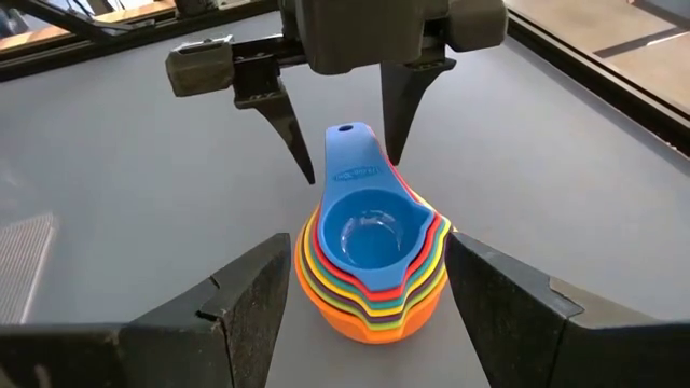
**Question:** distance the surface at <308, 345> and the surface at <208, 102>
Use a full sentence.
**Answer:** The real-world distance between the surface at <308, 345> and the surface at <208, 102> is approximately 28.8 centimetres.

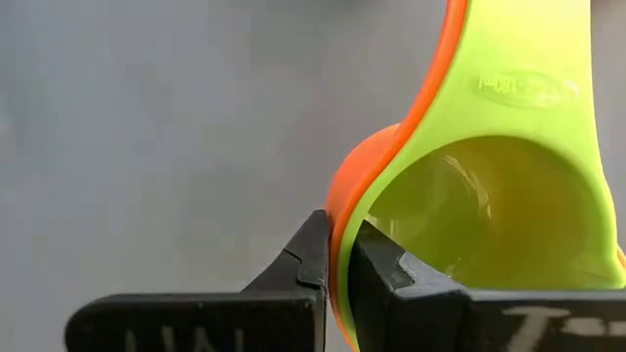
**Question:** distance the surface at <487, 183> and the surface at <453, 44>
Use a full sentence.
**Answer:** The real-world distance between the surface at <487, 183> and the surface at <453, 44> is approximately 6.1 centimetres.

